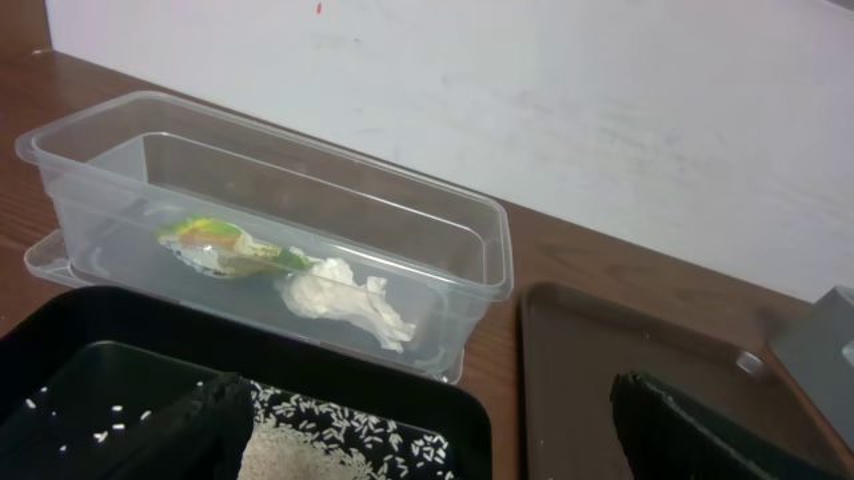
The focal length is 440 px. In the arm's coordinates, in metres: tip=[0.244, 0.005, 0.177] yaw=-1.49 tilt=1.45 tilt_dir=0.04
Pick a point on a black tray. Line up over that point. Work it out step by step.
Black tray: pixel (111, 342)
Spot straight below the gripper: below the picture
Offset right in the picture ≈ -0.151 m
Offset up in the picture ≈ 0.131 m
Picture right, in the arm's axes = (cos(yaw), sin(yaw)) = (cos(-1.49), sin(-1.49)) = (0.081, -0.997)
Picture up, in the arm's axes = (-sin(yaw), cos(yaw)) = (0.997, 0.081)
Move = offset right × picture right + offset up × picture up = -0.151 × (0.081, -0.997) + 0.131 × (0.997, 0.081) = (0.118, 0.161) m
Target = tip + move = (0.244, 0.005) + (0.118, 0.161) = (0.362, 0.166) m
Length of the move = √(0.118² + 0.161²) = 0.200 m
Lined up before moving (within 0.02 m)? 0.200 ≥ 0.02, so no
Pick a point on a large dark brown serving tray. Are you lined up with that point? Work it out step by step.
Large dark brown serving tray: pixel (591, 340)
Spot straight below the gripper: below the picture
Offset right in the picture ≈ 0.226 m
Offset up in the picture ≈ 0.239 m
Picture right, in the arm's axes = (cos(yaw), sin(yaw)) = (cos(-1.49), sin(-1.49)) = (0.081, -0.997)
Picture up, in the arm's axes = (-sin(yaw), cos(yaw)) = (0.997, 0.081)
Move = offset right × picture right + offset up × picture up = 0.226 × (0.081, -0.997) + 0.239 × (0.997, 0.081) = (0.257, -0.206) m
Target = tip + move = (0.244, 0.005) + (0.257, -0.206) = (0.501, -0.201) m
Length of the move = √(0.257² + (-0.206)²) = 0.329 m
Lined up (within 0.02 m)? 0.329 ≥ 0.02, so no
